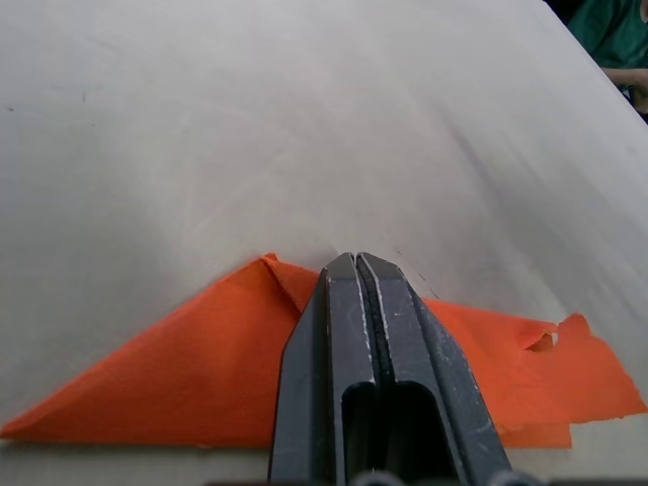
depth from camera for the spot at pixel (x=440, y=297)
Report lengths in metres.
It's about 0.125 metres away.
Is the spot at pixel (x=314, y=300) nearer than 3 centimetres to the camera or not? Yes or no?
no
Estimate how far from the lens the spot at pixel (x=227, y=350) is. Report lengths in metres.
I'd say 0.079 metres.
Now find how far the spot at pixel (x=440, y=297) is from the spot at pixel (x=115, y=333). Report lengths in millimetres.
My estimate is 91 millimetres.
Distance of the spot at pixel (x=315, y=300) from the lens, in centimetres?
Estimated at 7.9 centimetres.
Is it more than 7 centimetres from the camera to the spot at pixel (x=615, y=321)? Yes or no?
yes
